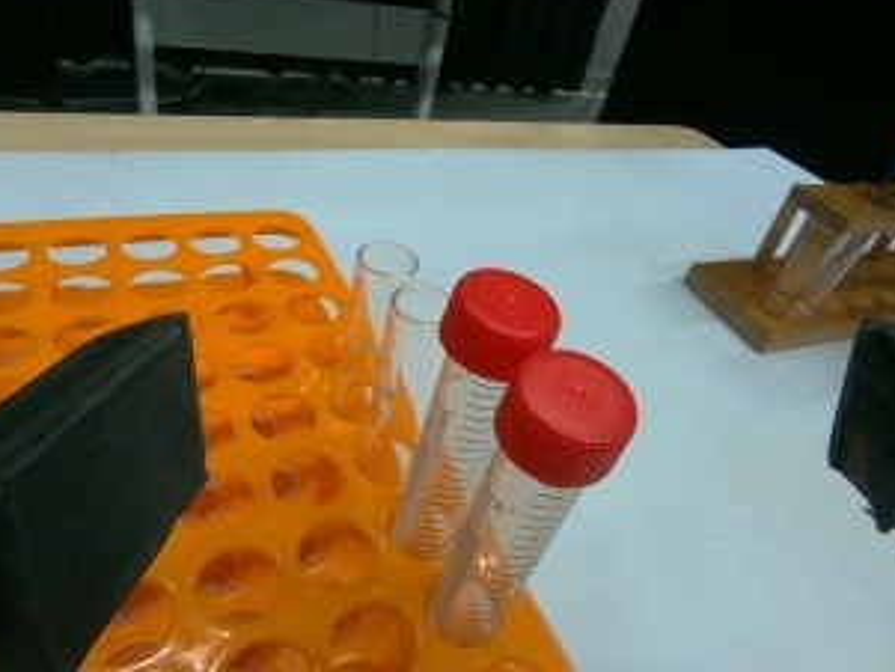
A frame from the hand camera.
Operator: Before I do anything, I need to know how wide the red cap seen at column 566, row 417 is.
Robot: 1.8 centimeters
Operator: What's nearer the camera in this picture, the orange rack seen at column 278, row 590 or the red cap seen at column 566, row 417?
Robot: The red cap
